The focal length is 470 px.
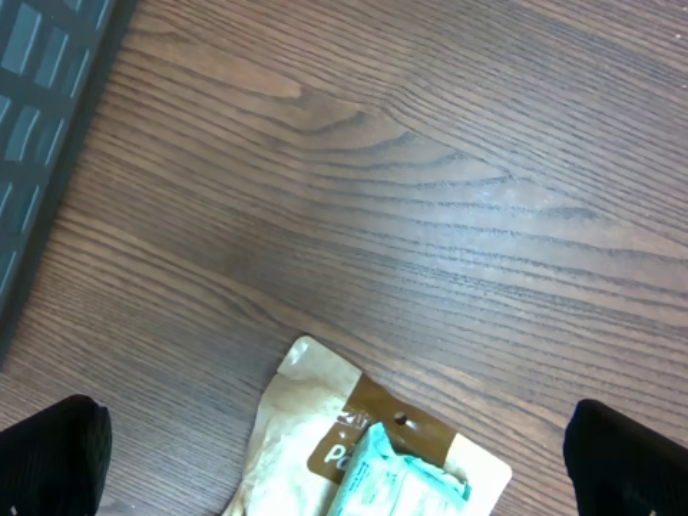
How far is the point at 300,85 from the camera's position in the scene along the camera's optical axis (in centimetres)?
26.8

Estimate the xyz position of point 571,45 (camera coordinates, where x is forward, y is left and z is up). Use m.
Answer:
(0.267, -0.129, 0.121)

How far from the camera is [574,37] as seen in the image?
0.877 feet

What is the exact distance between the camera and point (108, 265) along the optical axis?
27.5cm

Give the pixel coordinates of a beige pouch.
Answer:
[350,440]

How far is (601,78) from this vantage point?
0.881ft

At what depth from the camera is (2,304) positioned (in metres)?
0.247

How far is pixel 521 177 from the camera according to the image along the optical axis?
272 mm

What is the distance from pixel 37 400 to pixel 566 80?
1.219ft

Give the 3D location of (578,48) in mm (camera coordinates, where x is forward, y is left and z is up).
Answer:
(268, -133, 120)

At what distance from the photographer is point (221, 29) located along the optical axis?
0.265 metres

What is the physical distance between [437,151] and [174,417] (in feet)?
0.741

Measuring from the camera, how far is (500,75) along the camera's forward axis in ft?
0.880

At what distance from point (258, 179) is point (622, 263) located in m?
0.218

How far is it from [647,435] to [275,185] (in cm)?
22.5
